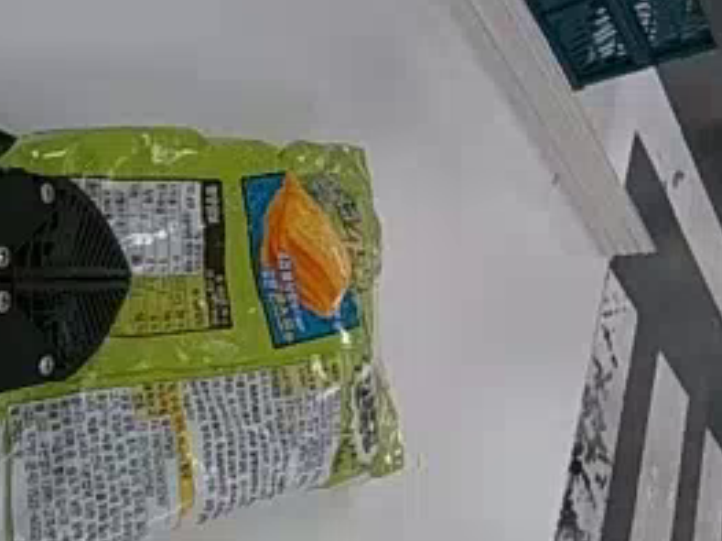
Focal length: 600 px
Input: At what distance from the camera does the surface at <630, 248> appear? A rough figure will do.
Output: About 64 cm
Input: At what distance from the camera does the surface at <706, 391> appear? A rough figure will do.
Output: About 377 cm
Input: At what distance from the camera does the surface at <599, 72> appear? A rough figure will do.
Output: About 57 cm
Input: At what distance from the camera does the surface at <569, 495> appear? A rough figure will do.
Output: About 230 cm
Input: At what distance from the camera does the surface at <627, 333> appear? A rough figure will do.
Output: About 284 cm
Input: At what distance from the camera does the surface at <67, 155> appear? A rough figure will do.
Output: About 21 cm
Input: From the camera, how far is the surface at <350, 56>? A rough figure will do.
Output: About 36 cm
